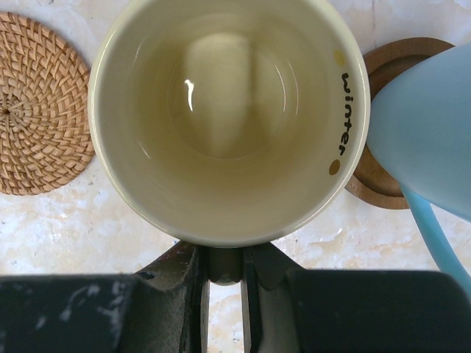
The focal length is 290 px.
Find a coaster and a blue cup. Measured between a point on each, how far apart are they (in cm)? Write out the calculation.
Coaster: pixel (46, 147), depth ≈ 17.9 cm
Blue cup: pixel (419, 135), depth ≈ 12.1 cm
Offset across the image ≈ 19.6 cm
Depth offset = 17.9 - 12.1 = 5.8 cm
Distance = √(offset across the image² + depth offset²) = √(19.6² + 5.8²) = 20.4 cm
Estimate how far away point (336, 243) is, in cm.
21.0
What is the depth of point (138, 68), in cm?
10.5
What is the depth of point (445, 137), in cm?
10.5
